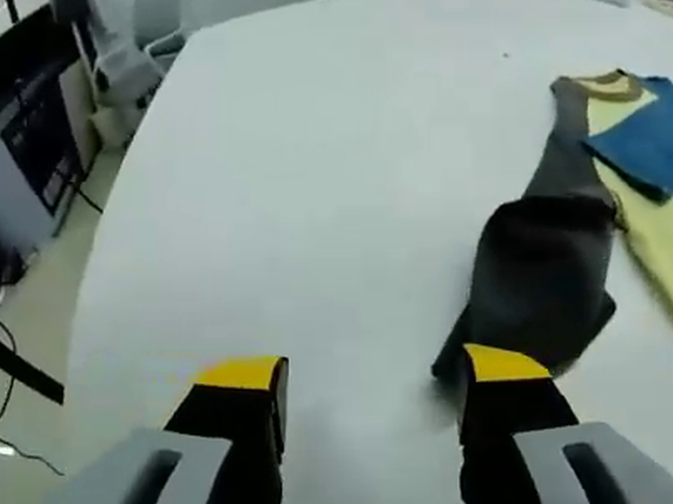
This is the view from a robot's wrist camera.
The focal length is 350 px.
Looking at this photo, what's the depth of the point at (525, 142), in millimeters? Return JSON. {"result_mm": 249}
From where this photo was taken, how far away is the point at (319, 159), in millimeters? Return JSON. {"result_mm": 276}
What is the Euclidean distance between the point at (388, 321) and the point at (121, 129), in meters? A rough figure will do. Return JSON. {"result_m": 2.32}
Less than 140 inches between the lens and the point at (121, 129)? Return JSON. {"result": true}
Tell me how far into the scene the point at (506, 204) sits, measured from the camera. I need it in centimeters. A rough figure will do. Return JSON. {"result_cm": 18}
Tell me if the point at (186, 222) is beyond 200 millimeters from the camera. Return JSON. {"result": true}
